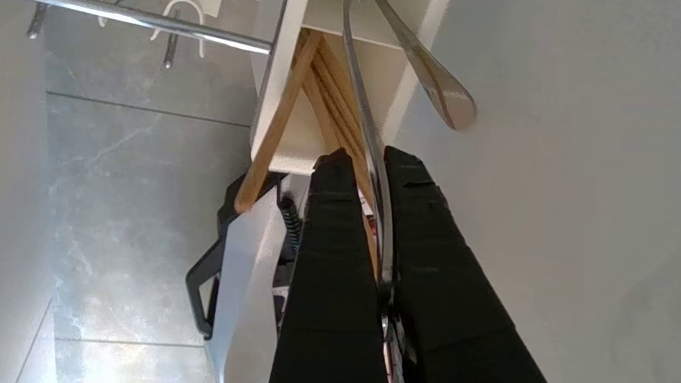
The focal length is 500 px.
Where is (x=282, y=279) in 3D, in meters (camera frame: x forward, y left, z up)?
(0.799, 0.095, -0.142)

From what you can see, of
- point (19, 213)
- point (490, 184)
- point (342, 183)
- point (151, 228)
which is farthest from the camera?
point (151, 228)

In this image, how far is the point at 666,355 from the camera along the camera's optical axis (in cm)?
14.6

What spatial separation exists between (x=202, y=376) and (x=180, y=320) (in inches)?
8.36

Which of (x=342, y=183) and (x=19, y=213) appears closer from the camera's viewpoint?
(x=342, y=183)

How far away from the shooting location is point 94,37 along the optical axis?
72.8 cm

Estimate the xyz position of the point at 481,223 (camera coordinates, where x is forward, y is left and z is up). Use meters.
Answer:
(0.232, -0.065, -0.015)

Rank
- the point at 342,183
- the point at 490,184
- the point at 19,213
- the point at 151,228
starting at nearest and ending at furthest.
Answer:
the point at 342,183
the point at 490,184
the point at 19,213
the point at 151,228

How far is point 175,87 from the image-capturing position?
0.798 m

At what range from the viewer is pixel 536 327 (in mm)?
194

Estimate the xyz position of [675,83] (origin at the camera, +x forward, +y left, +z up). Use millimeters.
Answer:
(150, -100, 32)

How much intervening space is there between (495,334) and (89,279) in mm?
1112

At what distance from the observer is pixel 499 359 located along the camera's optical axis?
0.249 feet

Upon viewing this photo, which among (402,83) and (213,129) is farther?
(213,129)

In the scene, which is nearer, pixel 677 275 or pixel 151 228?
pixel 677 275

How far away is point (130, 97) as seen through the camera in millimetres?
797

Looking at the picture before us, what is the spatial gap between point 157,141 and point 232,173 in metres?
0.146

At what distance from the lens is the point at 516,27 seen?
0.219m

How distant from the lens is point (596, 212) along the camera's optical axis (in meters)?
0.173

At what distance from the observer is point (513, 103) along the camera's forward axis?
0.217 m

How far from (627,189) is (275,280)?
674mm

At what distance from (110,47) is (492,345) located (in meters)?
0.797

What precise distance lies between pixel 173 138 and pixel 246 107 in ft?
0.473
